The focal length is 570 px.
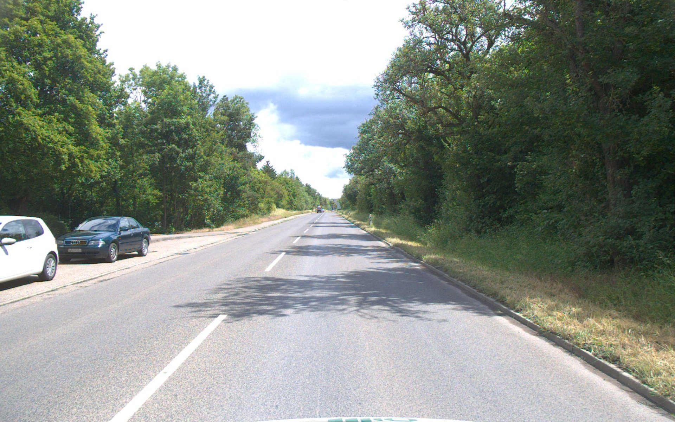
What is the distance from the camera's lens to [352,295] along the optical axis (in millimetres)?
10138

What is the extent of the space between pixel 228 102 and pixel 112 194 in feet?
55.3

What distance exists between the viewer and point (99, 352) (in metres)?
6.19

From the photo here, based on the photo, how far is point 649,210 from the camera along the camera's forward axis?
10564 mm

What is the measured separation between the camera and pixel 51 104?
32292 mm

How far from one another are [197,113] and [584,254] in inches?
1466

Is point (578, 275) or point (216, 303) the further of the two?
point (578, 275)

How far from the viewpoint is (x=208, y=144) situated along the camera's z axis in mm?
45887

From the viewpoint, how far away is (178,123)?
136ft

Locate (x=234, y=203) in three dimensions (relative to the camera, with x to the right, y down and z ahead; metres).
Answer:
(-9.98, -0.34, 52.15)

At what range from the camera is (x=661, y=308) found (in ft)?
26.9

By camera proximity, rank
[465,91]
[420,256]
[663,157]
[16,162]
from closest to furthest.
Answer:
[663,157] → [420,256] → [465,91] → [16,162]

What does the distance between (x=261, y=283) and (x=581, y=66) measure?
7.72m

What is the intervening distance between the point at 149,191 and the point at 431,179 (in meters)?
27.9

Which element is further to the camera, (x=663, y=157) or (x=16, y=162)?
(x=16, y=162)

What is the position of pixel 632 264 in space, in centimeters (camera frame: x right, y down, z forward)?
(567, 107, 1112)

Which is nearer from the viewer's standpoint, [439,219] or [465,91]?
[465,91]

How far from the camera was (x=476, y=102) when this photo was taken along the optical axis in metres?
19.7

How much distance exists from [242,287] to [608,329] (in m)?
6.89

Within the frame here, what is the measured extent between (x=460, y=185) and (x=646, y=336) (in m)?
20.6

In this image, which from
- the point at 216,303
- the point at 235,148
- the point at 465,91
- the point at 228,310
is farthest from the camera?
the point at 235,148

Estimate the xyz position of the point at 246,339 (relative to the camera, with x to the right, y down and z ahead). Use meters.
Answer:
(-1.14, 1.49, 6.75)

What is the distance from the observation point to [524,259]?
49.1ft
